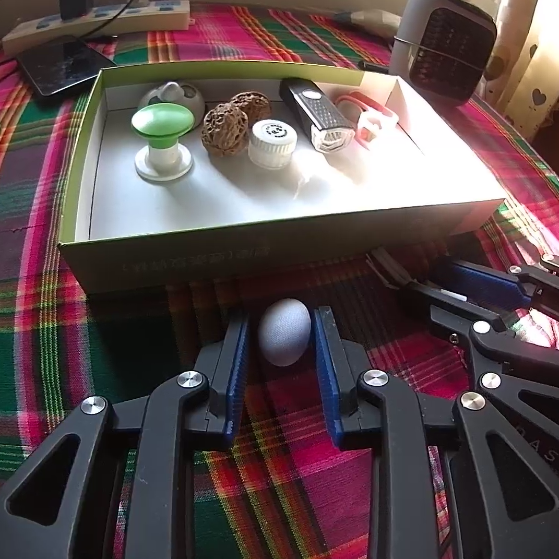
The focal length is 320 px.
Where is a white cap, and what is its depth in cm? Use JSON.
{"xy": [273, 140], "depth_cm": 17.3}
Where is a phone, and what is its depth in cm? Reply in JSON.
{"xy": [61, 67], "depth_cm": 21.3}
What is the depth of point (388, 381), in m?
0.07
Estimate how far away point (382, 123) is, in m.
0.22
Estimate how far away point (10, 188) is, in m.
0.14
